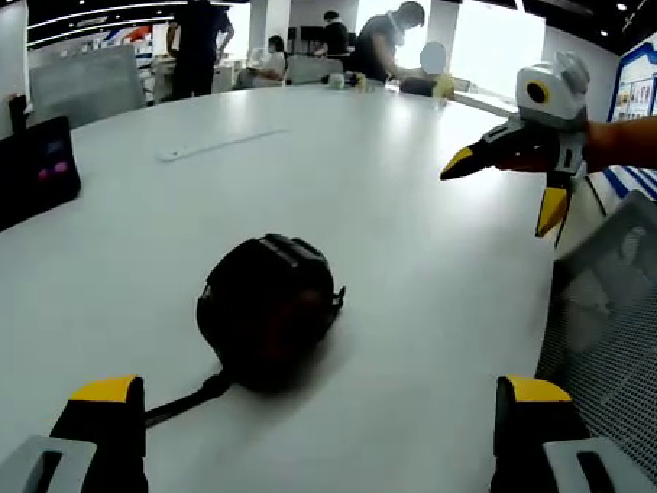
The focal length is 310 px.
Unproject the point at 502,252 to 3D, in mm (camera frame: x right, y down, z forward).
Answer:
(226, 9, 352)

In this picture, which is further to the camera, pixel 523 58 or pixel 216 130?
pixel 523 58

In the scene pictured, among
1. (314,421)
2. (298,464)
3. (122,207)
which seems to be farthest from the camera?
(122,207)

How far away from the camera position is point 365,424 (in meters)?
0.175

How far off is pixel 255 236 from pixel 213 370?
0.166 m

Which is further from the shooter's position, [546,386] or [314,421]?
[314,421]

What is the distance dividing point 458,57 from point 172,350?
5671 mm

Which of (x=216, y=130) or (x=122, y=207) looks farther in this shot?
(x=216, y=130)

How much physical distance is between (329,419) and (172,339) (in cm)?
13.2

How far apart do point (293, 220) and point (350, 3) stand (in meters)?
6.563

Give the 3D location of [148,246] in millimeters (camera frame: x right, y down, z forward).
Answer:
(-196, 1, 293)

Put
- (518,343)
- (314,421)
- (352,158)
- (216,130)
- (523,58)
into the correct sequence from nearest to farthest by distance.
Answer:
1. (314,421)
2. (518,343)
3. (352,158)
4. (216,130)
5. (523,58)

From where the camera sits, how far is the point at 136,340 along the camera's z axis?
0.656 feet

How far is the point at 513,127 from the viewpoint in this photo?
27.8 cm

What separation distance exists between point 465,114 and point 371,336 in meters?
1.473

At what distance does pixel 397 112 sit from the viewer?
1.067 meters

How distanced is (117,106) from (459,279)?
4.041ft

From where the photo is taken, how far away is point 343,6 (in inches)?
190.82

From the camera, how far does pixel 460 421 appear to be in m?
0.175

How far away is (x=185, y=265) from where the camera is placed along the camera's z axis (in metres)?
0.277

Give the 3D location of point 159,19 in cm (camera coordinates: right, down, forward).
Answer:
(-365.0, -485.6, 445.7)

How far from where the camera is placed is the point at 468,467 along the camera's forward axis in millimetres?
146

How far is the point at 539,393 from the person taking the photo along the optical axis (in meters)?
0.078
